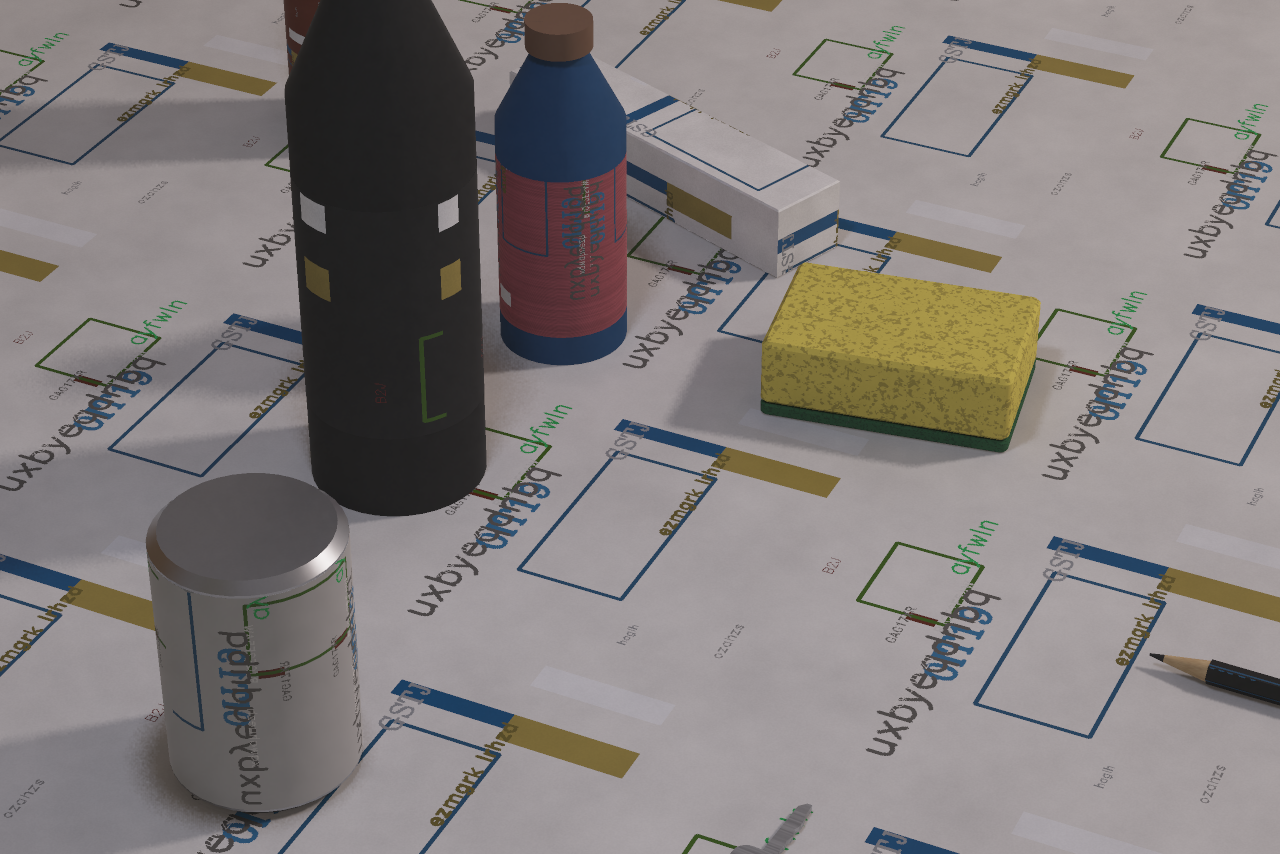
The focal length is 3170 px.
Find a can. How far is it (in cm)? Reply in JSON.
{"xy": [256, 641], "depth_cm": 113.8}
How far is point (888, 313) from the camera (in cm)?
140.5
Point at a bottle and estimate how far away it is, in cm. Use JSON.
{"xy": [561, 197], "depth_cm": 138.9}
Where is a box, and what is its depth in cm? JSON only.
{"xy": [723, 180], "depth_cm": 150.2}
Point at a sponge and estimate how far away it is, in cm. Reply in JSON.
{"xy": [900, 356], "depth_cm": 137.6}
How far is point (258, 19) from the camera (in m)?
1.72
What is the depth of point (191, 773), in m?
1.19
